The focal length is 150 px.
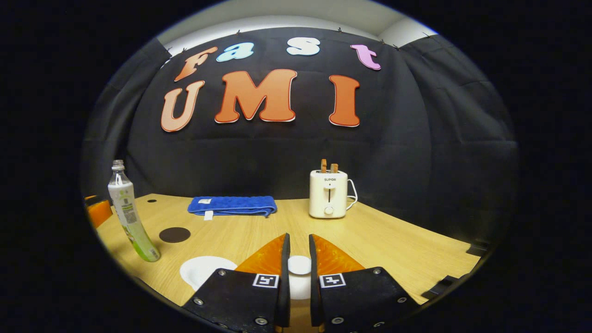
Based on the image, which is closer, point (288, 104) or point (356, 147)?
point (288, 104)

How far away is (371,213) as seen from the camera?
19.37 inches

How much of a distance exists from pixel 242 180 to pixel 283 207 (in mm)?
244

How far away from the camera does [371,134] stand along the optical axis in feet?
2.312

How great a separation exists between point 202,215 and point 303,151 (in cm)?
52.8

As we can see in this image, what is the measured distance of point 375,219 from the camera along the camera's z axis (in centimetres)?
42.3

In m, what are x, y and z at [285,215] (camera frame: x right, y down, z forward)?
(-0.041, 0.187, 0.513)

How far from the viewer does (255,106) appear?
2.049ft

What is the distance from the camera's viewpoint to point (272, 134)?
2.137 feet

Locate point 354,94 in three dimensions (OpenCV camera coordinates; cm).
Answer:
(31.6, -47.2, 66.6)

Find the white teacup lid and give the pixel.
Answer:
(299, 265)

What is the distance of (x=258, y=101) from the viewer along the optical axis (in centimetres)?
62.2

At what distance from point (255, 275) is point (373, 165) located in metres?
0.801

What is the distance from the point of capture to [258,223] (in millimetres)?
432

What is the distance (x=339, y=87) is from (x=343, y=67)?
7.71 inches

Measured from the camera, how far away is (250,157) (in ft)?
2.142
